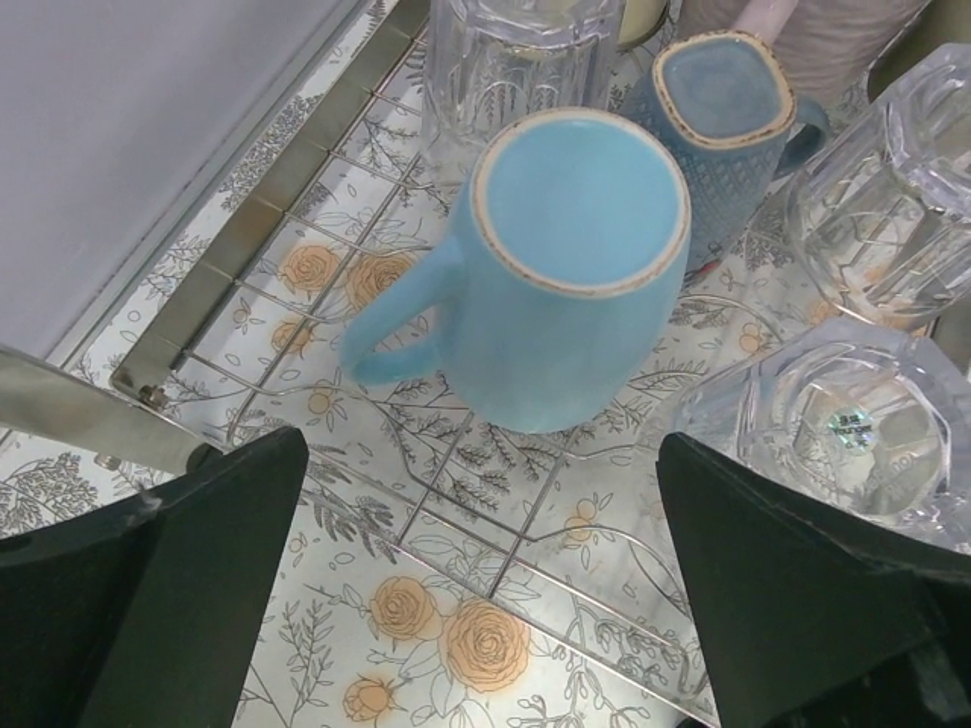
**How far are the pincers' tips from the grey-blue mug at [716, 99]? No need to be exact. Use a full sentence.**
The grey-blue mug at [716, 99] sits 131 mm from the gripper's fingertips.

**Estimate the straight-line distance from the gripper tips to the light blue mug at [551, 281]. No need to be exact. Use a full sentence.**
The gap between the jaw tips and the light blue mug at [551, 281] is about 45 mm.

